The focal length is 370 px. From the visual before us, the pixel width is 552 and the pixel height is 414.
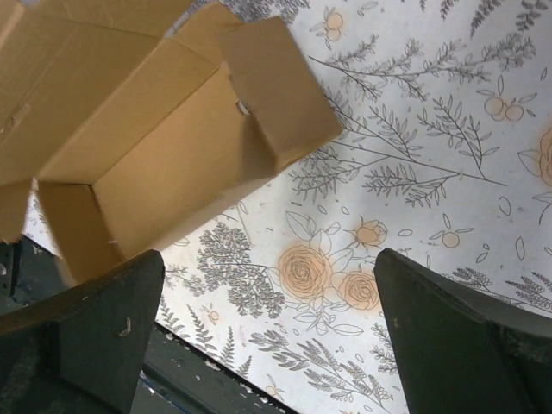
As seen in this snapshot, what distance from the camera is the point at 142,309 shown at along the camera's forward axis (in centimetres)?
12.4

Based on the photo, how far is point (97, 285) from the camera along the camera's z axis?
101 mm

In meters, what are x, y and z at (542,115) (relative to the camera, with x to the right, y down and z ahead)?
(0.137, -0.047, 0.193)

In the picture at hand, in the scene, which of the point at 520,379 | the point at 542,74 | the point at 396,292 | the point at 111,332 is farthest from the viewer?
the point at 542,74

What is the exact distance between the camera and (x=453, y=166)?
0.214 meters

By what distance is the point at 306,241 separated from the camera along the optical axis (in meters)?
0.260

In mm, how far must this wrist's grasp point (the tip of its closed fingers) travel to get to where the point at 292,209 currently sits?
114

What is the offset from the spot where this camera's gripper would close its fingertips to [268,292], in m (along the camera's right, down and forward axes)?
(-0.003, 0.044, 0.129)

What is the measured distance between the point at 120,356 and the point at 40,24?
0.462 ft

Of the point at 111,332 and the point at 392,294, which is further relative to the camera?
the point at 392,294

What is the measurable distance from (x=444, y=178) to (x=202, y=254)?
186 mm

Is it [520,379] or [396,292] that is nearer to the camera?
[520,379]

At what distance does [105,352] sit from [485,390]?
0.294 feet

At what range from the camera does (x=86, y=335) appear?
0.087 m

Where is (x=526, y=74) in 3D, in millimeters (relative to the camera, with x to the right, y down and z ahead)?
(129, -68, 193)

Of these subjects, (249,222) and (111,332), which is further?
(249,222)

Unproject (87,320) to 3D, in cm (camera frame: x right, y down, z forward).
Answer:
(-4.5, 2.7, 8.8)

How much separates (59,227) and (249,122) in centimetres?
18.5

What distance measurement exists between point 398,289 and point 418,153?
122mm

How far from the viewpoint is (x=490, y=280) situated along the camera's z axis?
21.3cm

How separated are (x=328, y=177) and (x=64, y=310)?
0.615 feet

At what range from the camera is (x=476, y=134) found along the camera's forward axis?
0.207 m

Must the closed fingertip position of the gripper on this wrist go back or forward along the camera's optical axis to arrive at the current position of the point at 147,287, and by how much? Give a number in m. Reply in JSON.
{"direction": "back", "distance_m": 0.021}

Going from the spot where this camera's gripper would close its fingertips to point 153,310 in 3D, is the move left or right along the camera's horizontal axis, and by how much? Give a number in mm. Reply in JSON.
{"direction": "left", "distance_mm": 42}

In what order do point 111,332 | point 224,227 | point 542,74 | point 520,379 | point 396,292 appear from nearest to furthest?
point 520,379 < point 111,332 < point 396,292 < point 542,74 < point 224,227

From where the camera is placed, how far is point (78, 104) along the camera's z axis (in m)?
0.221

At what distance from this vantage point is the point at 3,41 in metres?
0.154
